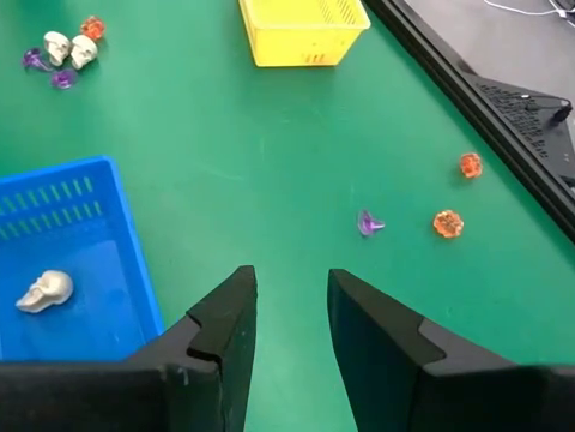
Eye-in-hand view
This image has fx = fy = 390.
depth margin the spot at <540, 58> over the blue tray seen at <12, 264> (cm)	136.0
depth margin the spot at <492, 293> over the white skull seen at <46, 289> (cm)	8.9
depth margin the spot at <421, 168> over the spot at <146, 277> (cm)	16.7
